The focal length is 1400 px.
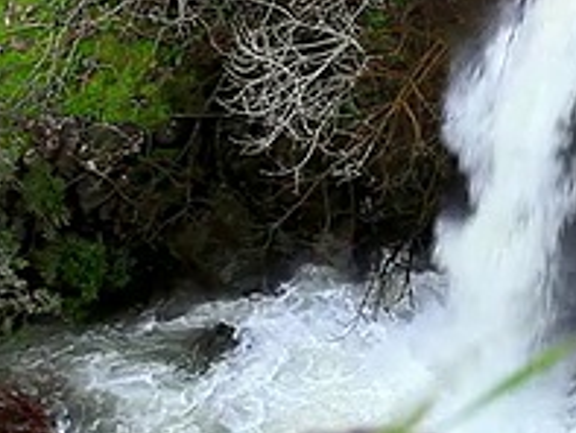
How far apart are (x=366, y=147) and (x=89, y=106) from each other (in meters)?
1.95

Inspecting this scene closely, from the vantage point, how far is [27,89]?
9.37m

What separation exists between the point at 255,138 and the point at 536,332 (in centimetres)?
219

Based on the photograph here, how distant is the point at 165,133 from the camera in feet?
30.2

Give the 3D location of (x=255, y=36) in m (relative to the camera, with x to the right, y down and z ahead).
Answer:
(-0.18, -1.07, 8.52)

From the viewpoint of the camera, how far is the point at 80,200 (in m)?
9.22

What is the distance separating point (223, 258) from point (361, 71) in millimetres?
1746

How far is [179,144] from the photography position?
9.25m

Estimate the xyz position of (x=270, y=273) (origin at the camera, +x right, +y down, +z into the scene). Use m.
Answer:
(-0.10, 0.37, 9.23)

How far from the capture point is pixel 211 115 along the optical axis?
9.13m

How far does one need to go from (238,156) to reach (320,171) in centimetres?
63

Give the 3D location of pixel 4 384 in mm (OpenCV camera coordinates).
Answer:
(-1650, 1002, 8749)

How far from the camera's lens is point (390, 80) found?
841 centimetres

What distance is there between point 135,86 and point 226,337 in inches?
69.6

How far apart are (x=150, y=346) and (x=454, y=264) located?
6.46 feet

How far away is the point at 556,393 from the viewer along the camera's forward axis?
24.1 ft

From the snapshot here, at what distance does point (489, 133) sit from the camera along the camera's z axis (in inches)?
318

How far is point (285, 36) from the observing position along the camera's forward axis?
28.2 ft
